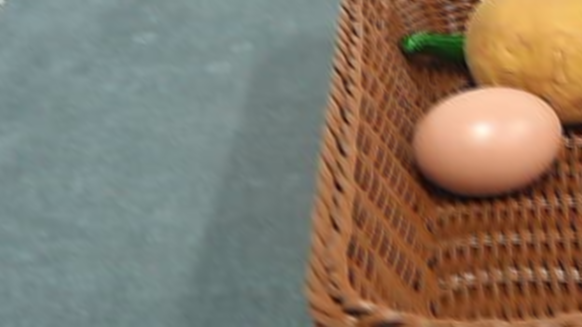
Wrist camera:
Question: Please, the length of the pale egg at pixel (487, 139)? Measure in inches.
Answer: Roughly 2.3 in.

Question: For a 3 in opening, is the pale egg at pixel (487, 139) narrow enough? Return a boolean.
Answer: True

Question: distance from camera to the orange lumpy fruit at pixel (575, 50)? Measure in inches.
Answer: Roughly 12.8 in.

